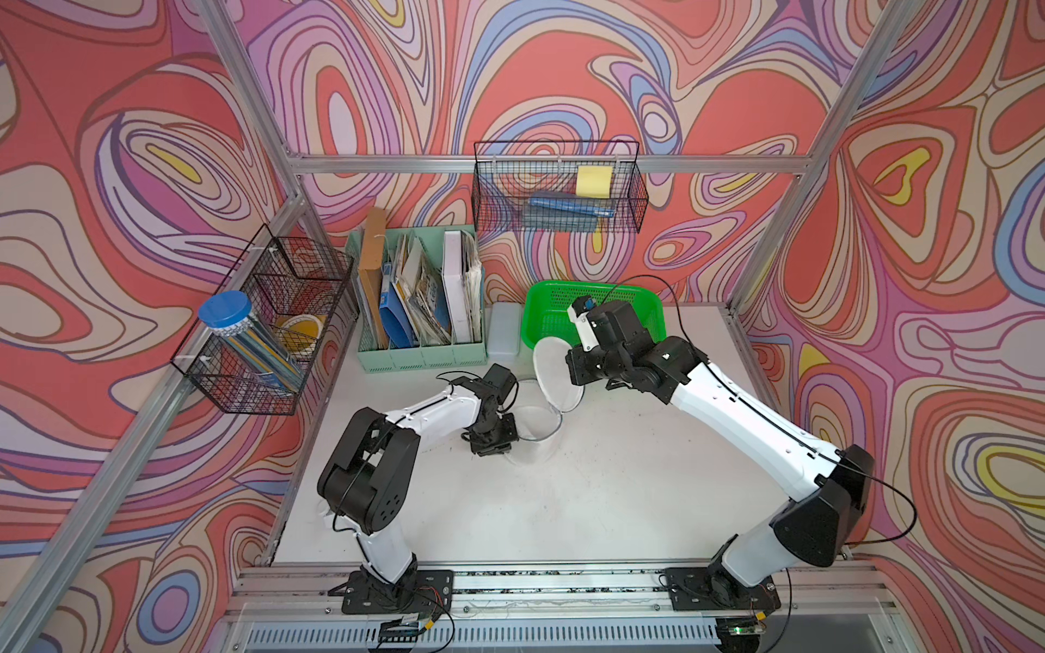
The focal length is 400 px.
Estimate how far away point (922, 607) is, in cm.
68.4
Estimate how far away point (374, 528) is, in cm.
47.1
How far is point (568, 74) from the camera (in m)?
0.81
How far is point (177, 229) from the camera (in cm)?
63.7
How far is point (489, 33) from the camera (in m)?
0.75
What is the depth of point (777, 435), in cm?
45.6
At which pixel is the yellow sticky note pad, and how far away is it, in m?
(591, 182), 0.906 m
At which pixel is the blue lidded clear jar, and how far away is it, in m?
(229, 315), 0.578 m
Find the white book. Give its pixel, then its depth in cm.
(460, 269), 94.0 cm
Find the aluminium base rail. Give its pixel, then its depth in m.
(572, 607), 0.741 m
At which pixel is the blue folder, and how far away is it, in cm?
(399, 330), 97.3 cm
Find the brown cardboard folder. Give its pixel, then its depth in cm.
(372, 232), 90.8 cm
